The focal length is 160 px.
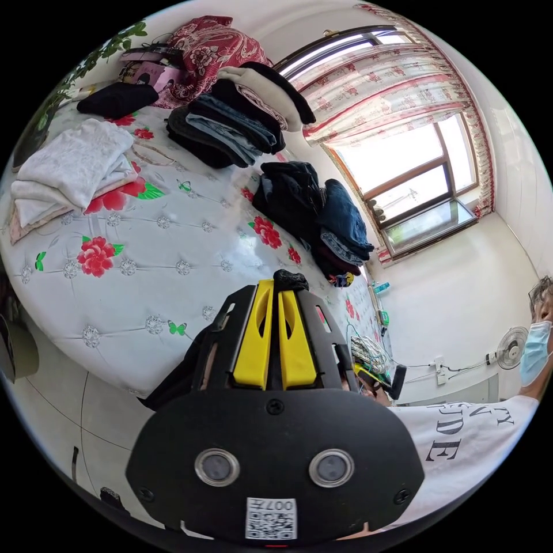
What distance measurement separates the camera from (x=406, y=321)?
5.753ft

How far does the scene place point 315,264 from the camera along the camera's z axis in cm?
86.3

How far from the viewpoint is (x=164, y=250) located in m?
0.301

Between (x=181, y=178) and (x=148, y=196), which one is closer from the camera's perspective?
(x=148, y=196)

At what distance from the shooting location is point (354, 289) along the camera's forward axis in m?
1.322

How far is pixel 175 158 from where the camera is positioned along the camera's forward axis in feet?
1.261

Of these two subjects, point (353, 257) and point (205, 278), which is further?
point (353, 257)

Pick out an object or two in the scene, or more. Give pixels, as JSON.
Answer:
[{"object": "window", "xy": [412, 179]}]

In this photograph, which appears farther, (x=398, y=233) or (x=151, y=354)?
(x=398, y=233)

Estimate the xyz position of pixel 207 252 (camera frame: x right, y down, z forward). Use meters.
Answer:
(-0.183, -0.071, 0.389)

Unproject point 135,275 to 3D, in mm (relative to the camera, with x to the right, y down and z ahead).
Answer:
(-276, -9, 237)

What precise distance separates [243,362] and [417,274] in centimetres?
273.5

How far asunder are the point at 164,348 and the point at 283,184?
0.679 metres

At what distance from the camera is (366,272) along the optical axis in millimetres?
2172

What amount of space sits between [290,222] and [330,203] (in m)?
0.198

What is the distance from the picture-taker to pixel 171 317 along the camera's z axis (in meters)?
0.270

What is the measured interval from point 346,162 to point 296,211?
70.68 inches

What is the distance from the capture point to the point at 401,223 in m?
2.080
